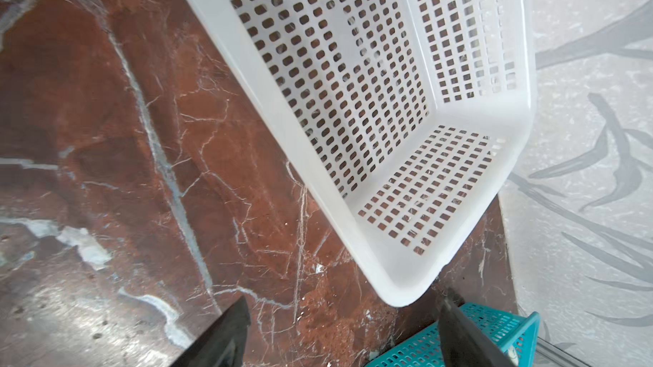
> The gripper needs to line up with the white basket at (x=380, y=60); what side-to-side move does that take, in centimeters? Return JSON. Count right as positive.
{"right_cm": 4.5}
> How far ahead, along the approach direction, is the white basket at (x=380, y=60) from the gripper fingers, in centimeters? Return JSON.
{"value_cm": 22.7}
